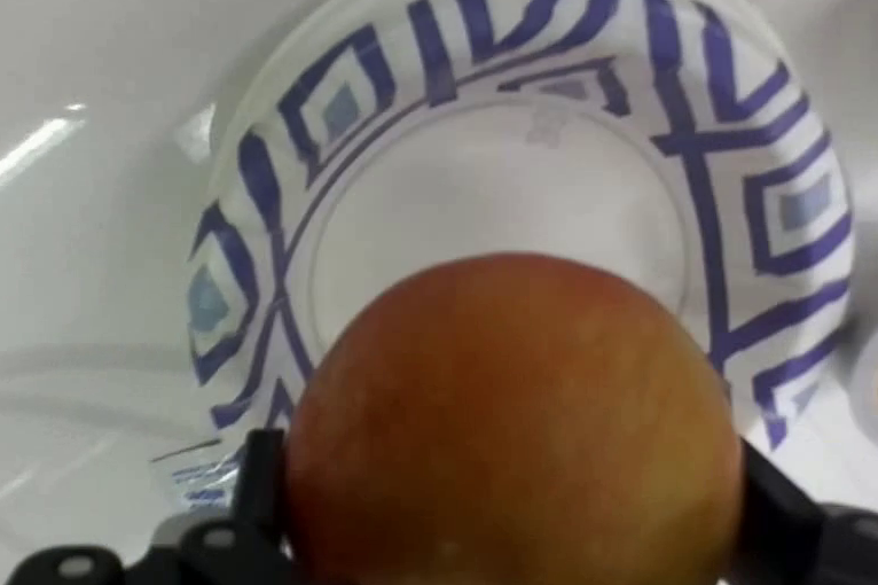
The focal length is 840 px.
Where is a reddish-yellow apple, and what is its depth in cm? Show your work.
Pixel: (512, 406)
Edges: (288, 454), (741, 454)
Size in the image = 741 - 288 = 453 px
Real size ≈ 7.1 cm
Distance from the camera = focal length · real size / size in the image = 840 · 7.1 / 453 = 13.2 cm
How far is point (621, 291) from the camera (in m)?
0.135
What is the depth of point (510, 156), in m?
0.206
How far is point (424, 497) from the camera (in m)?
0.124
